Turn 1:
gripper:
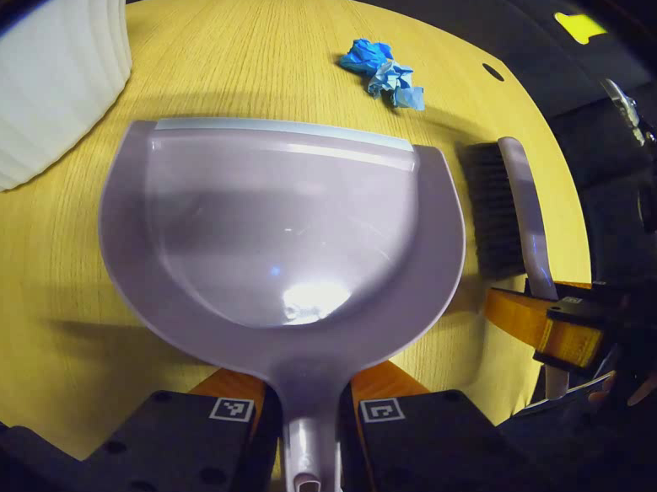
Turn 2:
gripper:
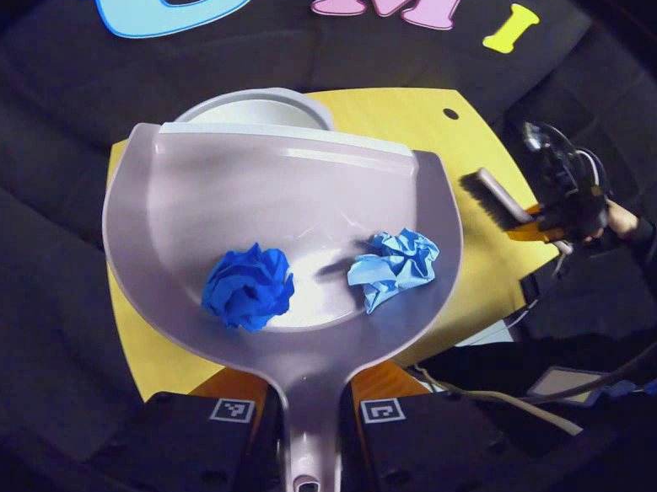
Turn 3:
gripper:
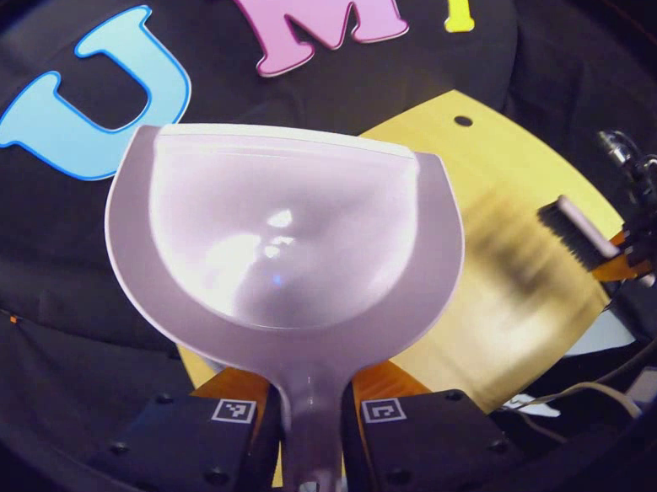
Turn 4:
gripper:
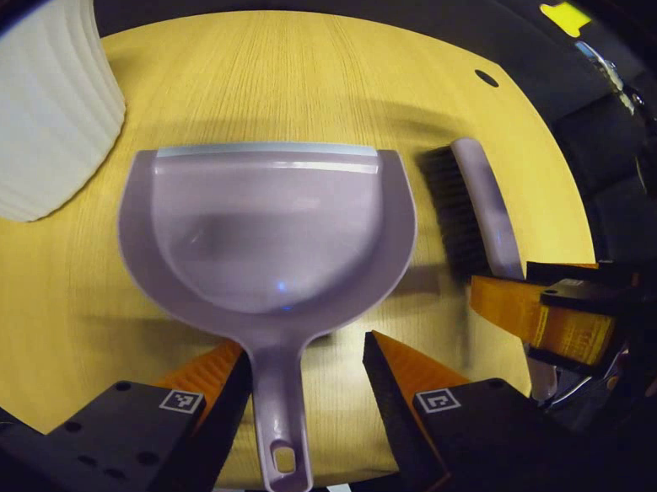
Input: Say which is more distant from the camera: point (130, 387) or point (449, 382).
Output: Point (449, 382).
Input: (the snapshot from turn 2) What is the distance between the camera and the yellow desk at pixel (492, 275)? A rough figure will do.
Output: Approx. 55 cm.
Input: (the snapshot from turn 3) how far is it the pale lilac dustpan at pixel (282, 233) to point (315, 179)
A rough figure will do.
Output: Approx. 4 cm.
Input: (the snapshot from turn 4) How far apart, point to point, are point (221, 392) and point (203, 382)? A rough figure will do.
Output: Approx. 1 cm.
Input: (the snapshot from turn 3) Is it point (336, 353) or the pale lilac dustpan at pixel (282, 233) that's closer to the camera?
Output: Point (336, 353).
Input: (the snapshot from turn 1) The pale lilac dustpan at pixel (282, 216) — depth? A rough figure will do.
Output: Approx. 16 cm.
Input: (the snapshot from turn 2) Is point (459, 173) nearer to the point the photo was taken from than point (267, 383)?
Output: No.
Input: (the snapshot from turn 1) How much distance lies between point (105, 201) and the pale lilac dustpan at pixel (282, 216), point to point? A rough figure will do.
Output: Approx. 10 cm.
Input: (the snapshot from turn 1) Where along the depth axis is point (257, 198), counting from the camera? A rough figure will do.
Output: Approx. 15 cm.
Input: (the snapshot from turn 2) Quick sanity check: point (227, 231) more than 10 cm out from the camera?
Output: Yes.
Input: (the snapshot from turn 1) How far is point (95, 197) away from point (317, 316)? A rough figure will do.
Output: Approx. 17 cm.
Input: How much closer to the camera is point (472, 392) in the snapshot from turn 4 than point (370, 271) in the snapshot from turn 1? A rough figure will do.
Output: 9 cm.
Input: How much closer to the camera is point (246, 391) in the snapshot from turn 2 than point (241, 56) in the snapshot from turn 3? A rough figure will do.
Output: 25 cm.
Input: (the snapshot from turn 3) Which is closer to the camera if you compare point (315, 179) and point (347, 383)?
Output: Point (347, 383).
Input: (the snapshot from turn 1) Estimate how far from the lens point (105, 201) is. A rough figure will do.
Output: Approx. 10 cm.
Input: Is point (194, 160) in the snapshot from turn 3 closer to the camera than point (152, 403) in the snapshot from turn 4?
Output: No.
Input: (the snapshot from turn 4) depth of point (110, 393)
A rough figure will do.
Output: Approx. 6 cm.
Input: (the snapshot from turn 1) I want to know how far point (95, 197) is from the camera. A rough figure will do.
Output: Approx. 13 cm.
